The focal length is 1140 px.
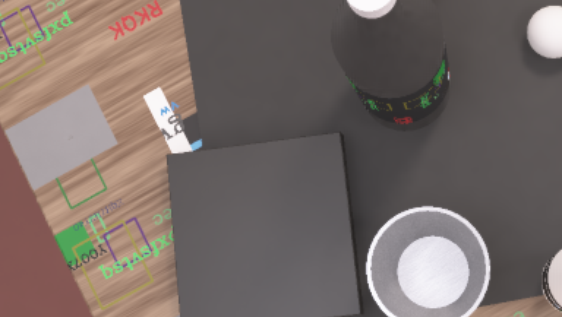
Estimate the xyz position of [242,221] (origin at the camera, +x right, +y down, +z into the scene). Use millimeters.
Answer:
(-31, 51, 931)

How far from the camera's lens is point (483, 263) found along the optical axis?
32.98 inches

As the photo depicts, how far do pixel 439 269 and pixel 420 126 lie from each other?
11.7 cm

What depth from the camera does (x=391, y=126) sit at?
926 millimetres

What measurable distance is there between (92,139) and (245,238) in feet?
0.55

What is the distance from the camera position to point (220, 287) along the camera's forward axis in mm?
927

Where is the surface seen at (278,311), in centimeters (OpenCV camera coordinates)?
(-0.1, 12.2, 91.6)

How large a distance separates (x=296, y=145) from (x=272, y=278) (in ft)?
0.36

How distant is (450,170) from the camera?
0.93 m

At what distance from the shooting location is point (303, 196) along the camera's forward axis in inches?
36.40

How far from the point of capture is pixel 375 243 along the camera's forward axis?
846 mm

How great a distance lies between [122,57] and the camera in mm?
994

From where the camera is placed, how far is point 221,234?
93.2 centimetres

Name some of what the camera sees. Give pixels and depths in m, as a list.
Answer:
- ball [553,31]: 0.886 m
- bottle [391,48]: 0.721 m
